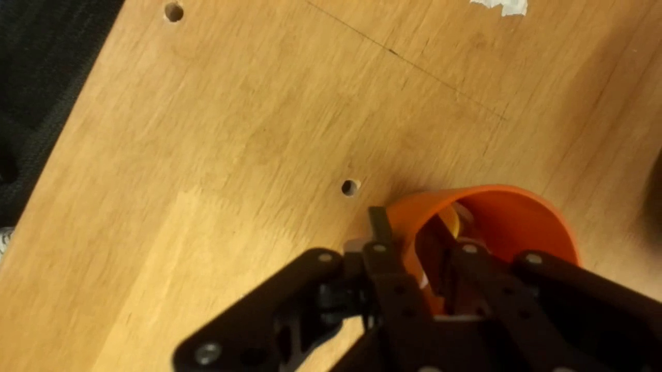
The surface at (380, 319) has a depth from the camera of 9.1 centimetres.
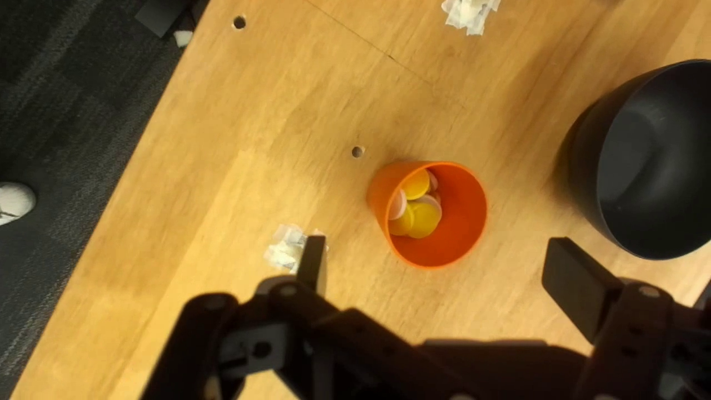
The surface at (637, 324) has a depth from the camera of 9.4 centimetres.
